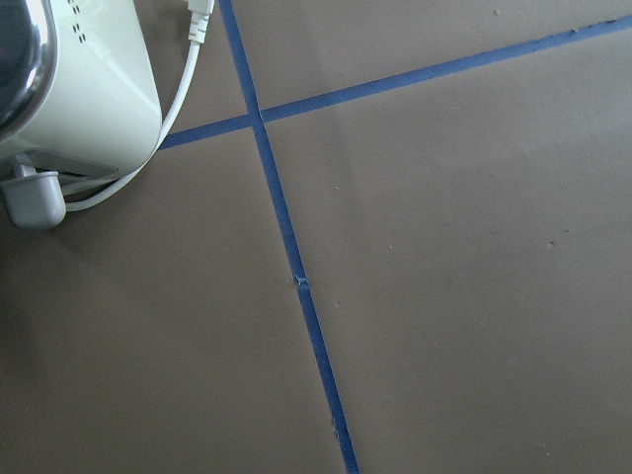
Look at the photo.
- camera proximity pixel (78, 81) vs pixel (608, 211): pixel (78, 81)
- pixel (490, 216) depth from viewpoint (centimetres): 37
- measured depth of pixel (614, 211) (centimetres): 38
